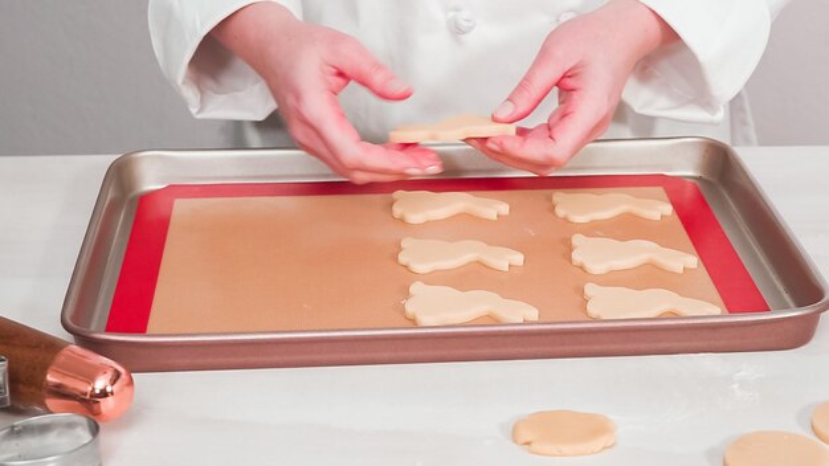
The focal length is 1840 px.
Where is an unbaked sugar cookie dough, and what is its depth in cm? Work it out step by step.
Position in the image: (461, 306)
Opposite edges: (405, 302), (538, 313)
Span in pixels = √((538 − 405)² + (313 − 302)²) = 133 px
Real span ≈ 8.5 cm
Depth = focal length × real span / span in pixels = 1840 × 8.5 / 133 = 117.6 cm
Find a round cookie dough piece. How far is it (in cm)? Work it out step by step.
Position in the image: (564, 433)
Opposite edges: (513, 432), (615, 433)
Span in pixels = √((615 − 513)² + (433 − 432)²) = 102 px
Real span ≈ 5.8 cm
Depth = focal length × real span / span in pixels = 1840 × 5.8 / 102 = 104.6 cm
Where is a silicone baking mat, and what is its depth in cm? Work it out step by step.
Position in the image: (360, 249)
Opposite edges: (122, 265), (726, 238)
Span in pixels = √((726 − 122)² + (265 − 238)²) = 605 px
Real span ≈ 41.4 cm
Depth = focal length × real span / span in pixels = 1840 × 41.4 / 605 = 125.9 cm
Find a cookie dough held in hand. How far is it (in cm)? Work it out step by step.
Position in the image: (450, 130)
Opposite edges: (388, 135), (514, 126)
Span in pixels = √((514 − 388)² + (135 − 126)²) = 126 px
Real span ≈ 8.6 cm
Depth = focal length × real span / span in pixels = 1840 × 8.6 / 126 = 125.6 cm
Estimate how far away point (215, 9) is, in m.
1.37
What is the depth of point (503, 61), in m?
1.46
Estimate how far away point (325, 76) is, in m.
1.27
